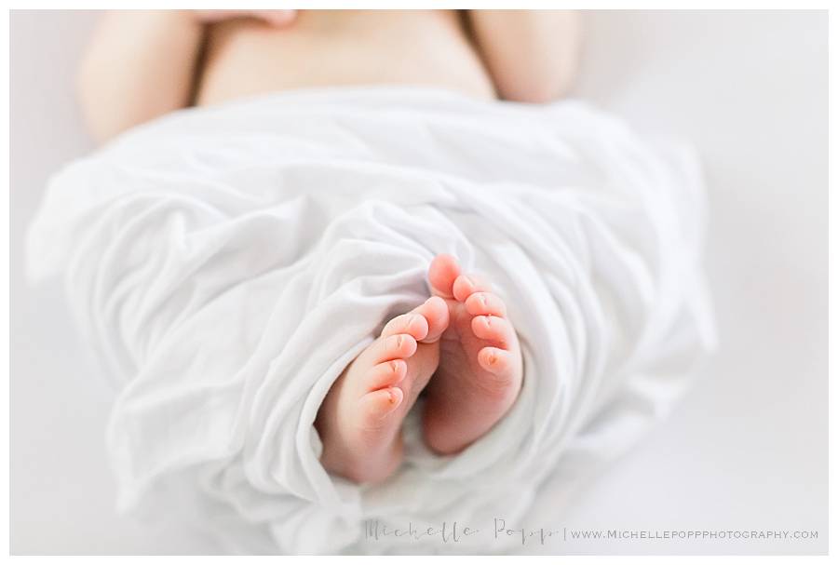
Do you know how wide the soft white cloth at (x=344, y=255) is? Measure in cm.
23.4 cm, roughly.
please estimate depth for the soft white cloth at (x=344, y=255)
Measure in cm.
46.6 cm.
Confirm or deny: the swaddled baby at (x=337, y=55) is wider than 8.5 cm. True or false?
true
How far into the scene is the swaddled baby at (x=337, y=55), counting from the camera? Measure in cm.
About 54.8 cm.
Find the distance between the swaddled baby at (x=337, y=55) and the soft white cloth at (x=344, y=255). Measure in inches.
approx 4.6 in
